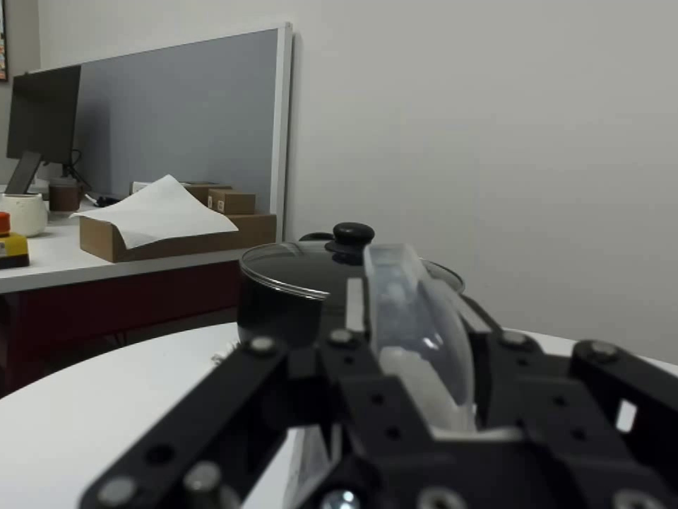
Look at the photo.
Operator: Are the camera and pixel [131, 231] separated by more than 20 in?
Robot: Yes
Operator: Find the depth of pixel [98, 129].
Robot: 189.0 cm
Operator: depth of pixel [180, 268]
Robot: 105.0 cm
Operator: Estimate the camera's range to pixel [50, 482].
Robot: 36.2 cm
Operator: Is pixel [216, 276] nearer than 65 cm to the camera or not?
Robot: No
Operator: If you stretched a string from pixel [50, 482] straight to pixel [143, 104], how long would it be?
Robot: 152.2 cm
